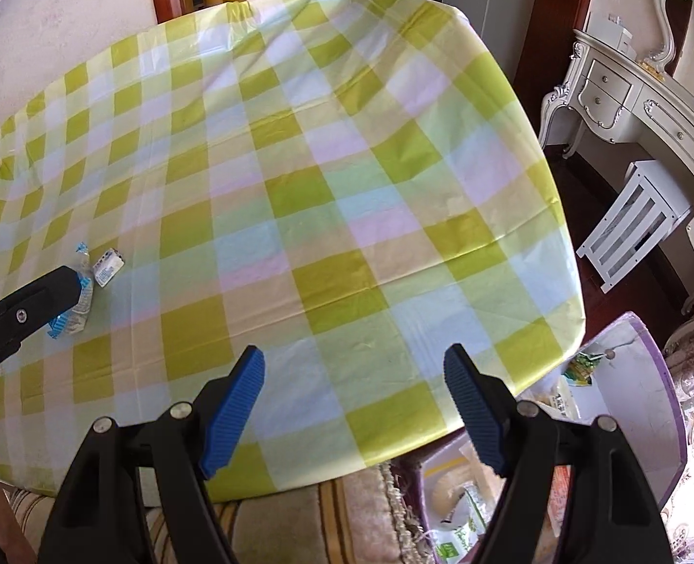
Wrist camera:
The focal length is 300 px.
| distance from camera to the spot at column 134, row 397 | 6.7 in. |
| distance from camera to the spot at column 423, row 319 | 8.0 in. |
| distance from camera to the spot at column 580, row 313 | 7.8 in. |
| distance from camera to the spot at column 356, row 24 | 12.1 in. |
